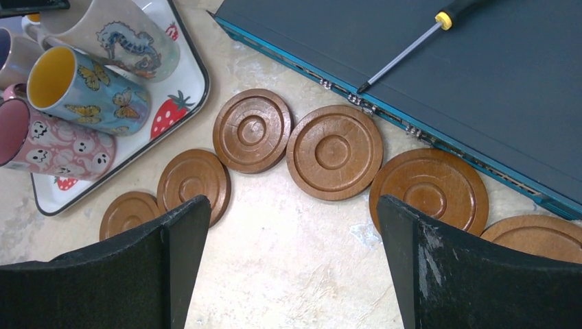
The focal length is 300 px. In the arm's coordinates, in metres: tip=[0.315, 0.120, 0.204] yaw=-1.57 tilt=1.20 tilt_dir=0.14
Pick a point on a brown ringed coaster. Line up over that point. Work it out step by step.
Brown ringed coaster: at (427, 177)
Where the gripper would land: (356, 228)
Gap right in the picture: about 0.075 m
Gap up in the picture: about 0.046 m
Picture right, in the arm's axes = (cos(yaw), sin(yaw)) = (cos(-1.57), sin(-1.57)) = (0.001, -1.000)
Picture up, in the arm's axes = (-sin(yaw), cos(yaw)) = (1.000, 0.001)
Move = gap right * picture right + gap up * picture up = 0.075 * (0.001, -1.000) + 0.046 * (1.000, 0.001) = (0.046, -0.075) m
Target = tip + move = (0.315, 0.120) + (0.046, -0.075) = (0.361, 0.045) m
Distance to move = sqrt(0.046^2 + (-0.075)^2) = 0.088 m
Lined up already (within 0.02 m)? 0.088 >= 0.02, so no
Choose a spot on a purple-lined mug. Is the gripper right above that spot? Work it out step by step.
Purple-lined mug: at (49, 147)
Where the gripper would land: (356, 228)
Gap right in the picture: about -0.351 m
Gap up in the picture: about 0.100 m
Picture right, in the arm's axes = (cos(yaw), sin(yaw)) = (cos(-1.57), sin(-1.57)) = (0.001, -1.000)
Picture up, in the arm's axes = (-sin(yaw), cos(yaw)) = (1.000, 0.001)
Move = gap right * picture right + gap up * picture up = -0.351 * (0.001, -1.000) + 0.100 * (1.000, 0.001) = (0.100, 0.351) m
Target = tip + move = (0.315, 0.120) + (0.100, 0.351) = (0.415, 0.471) m
Distance to move = sqrt(0.100^2 + 0.351^2) = 0.365 m
Lined up (within 0.02 m)? 0.365 >= 0.02, so no
